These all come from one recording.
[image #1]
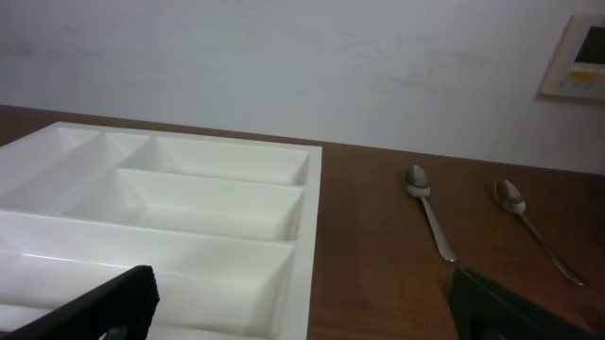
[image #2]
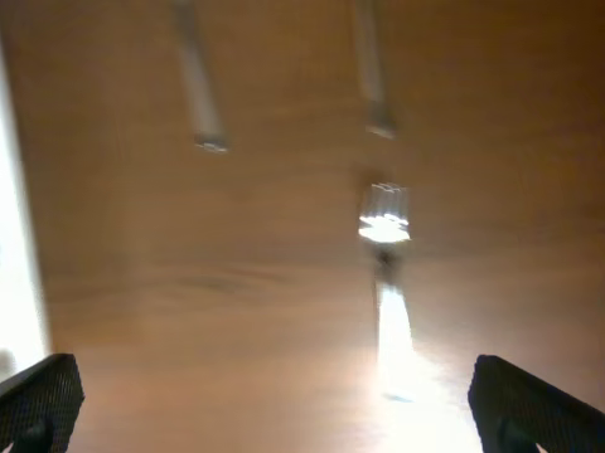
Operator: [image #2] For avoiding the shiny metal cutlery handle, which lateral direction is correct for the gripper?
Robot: Right.
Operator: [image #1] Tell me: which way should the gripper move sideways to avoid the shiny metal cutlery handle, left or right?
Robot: Left.
